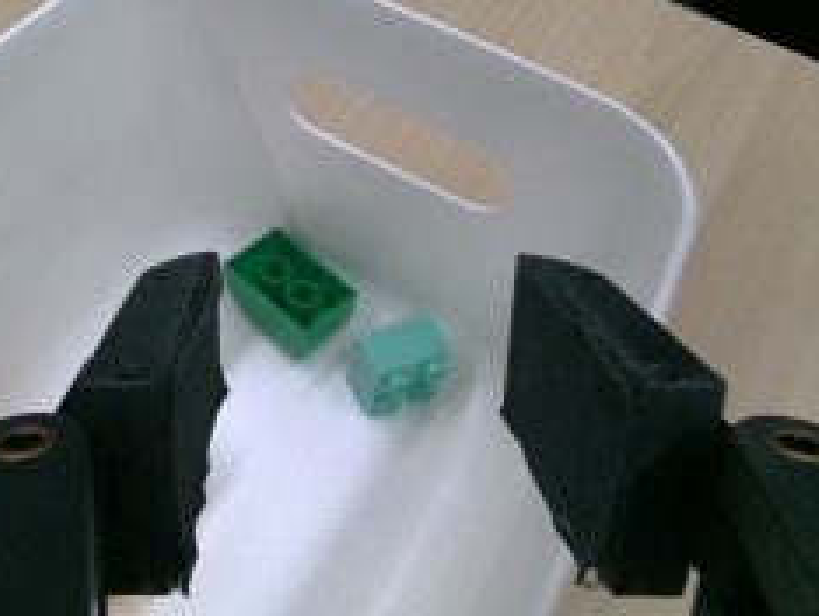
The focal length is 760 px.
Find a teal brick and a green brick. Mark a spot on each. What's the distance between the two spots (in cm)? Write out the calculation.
Teal brick: pixel (397, 369), depth ≈ 28.0 cm
Green brick: pixel (292, 292), depth ≈ 30.7 cm
Offset in the image plane ≈ 4.8 cm
Depth offset = 30.7 − 28.0 = 2.7 cm
Total distance = √(offset in the image plane² + depth offset²) = √(4.8² + 2.7²) = 5.5 cm
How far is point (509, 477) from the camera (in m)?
0.291
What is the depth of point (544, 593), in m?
0.132
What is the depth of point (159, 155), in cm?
28.6
